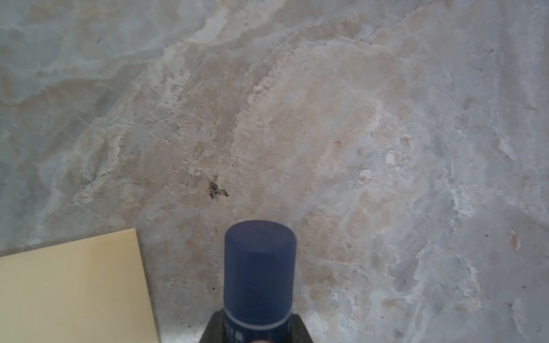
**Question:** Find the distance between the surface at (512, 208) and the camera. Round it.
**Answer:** The surface at (512, 208) sits about 6 in away.

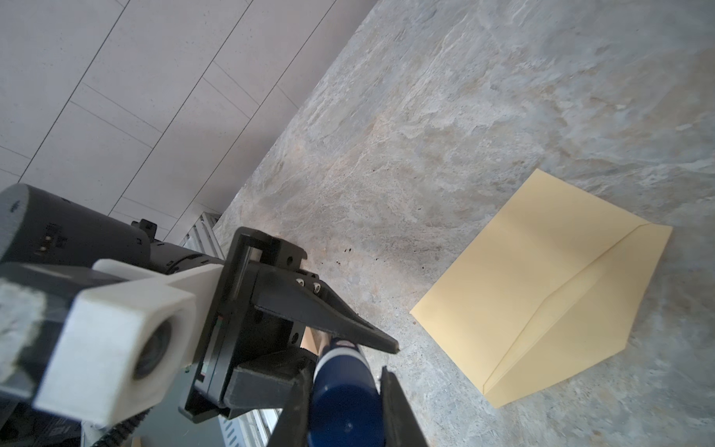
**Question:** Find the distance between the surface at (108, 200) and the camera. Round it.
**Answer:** The surface at (108, 200) sits about 21 in away.

